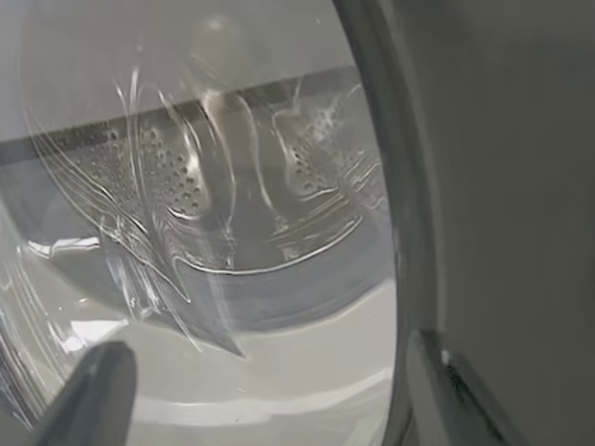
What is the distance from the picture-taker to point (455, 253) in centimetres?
12.4

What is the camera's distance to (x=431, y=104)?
0.120 metres

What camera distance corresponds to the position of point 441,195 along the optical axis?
124mm

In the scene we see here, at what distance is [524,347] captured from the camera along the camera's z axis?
11.9cm

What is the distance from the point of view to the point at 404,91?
4.84 inches

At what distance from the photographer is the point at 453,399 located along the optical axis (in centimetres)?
9.4
